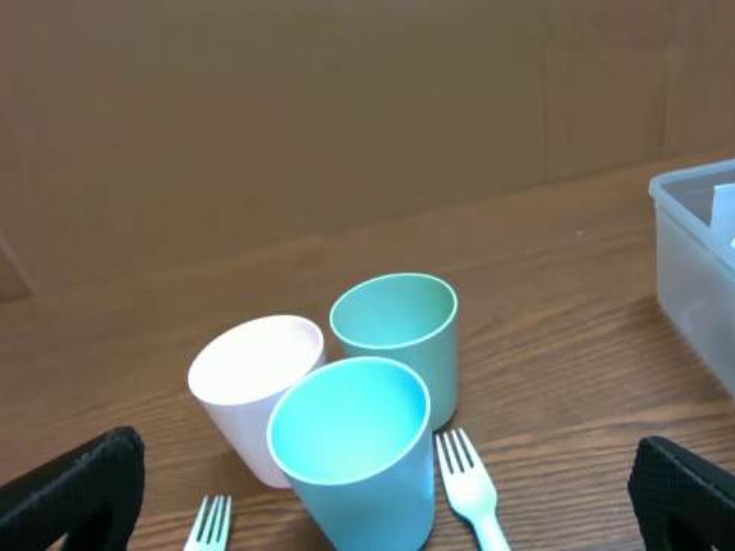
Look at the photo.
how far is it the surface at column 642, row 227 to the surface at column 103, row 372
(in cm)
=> 52.2 centimeters.
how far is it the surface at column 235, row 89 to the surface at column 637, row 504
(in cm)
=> 53.6 centimeters.
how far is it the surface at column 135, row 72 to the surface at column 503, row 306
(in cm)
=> 43.5 centimeters.
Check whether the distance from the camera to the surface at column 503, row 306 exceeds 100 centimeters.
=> Nope.
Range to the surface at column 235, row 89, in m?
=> 0.532 meters.
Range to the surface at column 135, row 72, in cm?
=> 51.9 centimeters.
